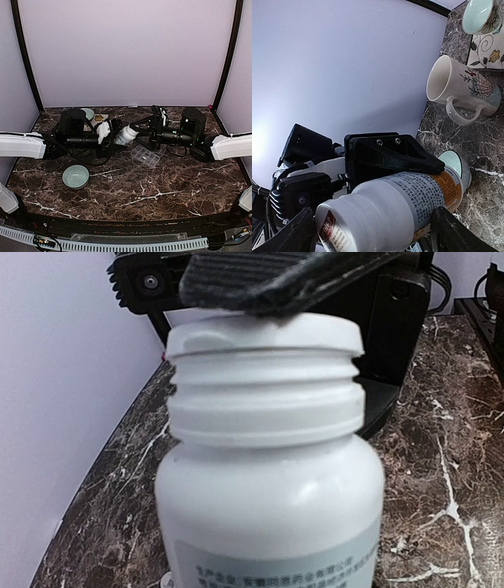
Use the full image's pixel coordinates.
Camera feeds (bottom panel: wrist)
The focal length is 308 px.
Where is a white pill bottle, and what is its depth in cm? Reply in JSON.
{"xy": [271, 507], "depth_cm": 4.8}
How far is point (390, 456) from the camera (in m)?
0.347
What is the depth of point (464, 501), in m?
0.274
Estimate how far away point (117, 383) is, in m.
0.642
